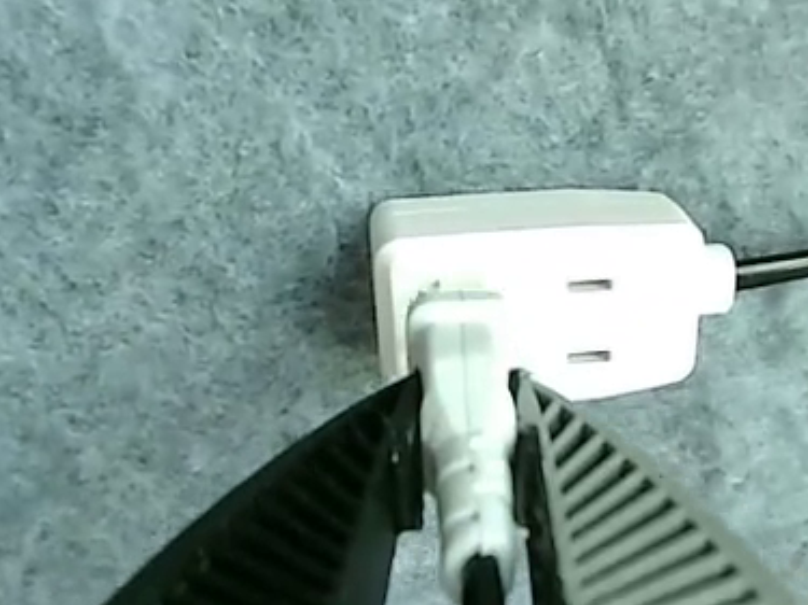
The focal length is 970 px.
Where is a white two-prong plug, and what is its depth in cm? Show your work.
Position in the image: (462, 453)
Endpoints: (423, 453), (513, 443)
Size in the image = sqrt((513 - 423)^2 + (453 - 443)^2) = 91 px
Physical size: about 1.2 cm
Distance = focal length * physical size / size in the image = 970 * 1.2 / 91 = 12.8 cm
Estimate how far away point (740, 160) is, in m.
0.157
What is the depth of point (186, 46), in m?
0.135
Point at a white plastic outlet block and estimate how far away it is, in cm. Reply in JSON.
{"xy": [541, 270], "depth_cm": 13.8}
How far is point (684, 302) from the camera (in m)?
0.144
